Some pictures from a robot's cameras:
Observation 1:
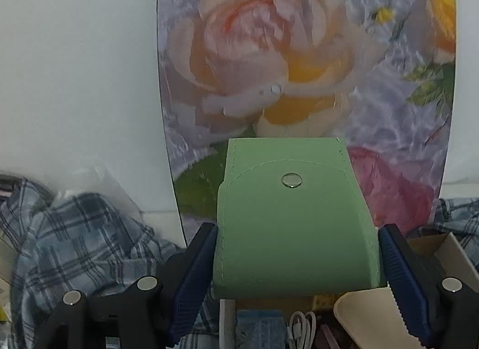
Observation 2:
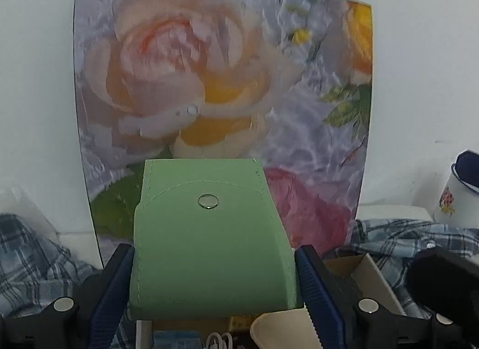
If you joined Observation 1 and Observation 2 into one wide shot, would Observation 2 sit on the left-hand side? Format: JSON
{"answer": "no"}
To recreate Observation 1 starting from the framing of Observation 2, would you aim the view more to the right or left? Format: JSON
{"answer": "left"}
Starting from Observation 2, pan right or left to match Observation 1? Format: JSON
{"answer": "left"}
